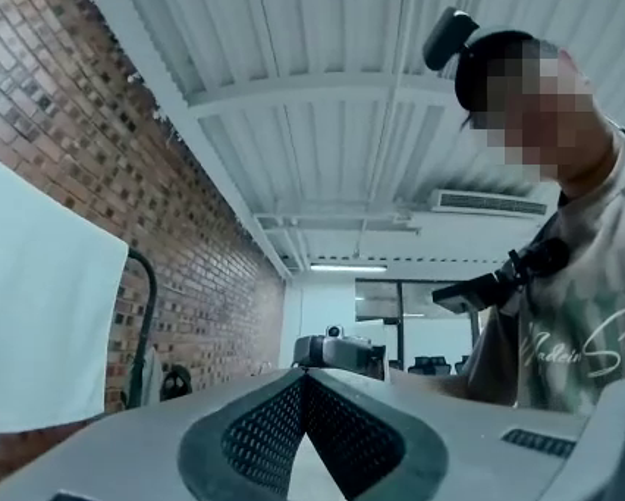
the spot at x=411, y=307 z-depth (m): 4.27
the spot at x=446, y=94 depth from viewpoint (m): 1.08
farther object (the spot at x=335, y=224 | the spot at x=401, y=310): spot at x=401, y=310
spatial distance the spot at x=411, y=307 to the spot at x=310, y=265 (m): 2.34
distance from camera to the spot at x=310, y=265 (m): 3.73
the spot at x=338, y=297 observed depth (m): 4.10
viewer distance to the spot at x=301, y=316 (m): 3.97
